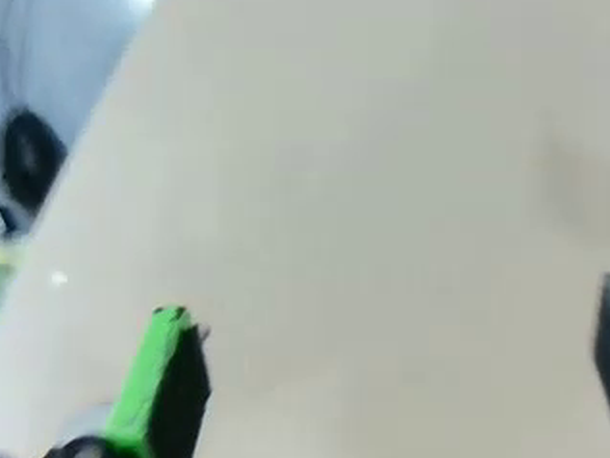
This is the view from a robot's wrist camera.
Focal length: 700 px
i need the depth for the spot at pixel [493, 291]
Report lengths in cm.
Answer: Approximately 42.4 cm.
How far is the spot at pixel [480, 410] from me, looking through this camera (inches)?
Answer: Approximately 17.1 in.
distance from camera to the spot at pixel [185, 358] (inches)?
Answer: Approximately 4.9 in.
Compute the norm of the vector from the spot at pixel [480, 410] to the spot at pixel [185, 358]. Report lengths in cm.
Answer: Approximately 35.0 cm.
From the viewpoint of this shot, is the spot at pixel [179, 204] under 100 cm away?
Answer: Yep.
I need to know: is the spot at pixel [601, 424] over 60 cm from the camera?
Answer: Nope.
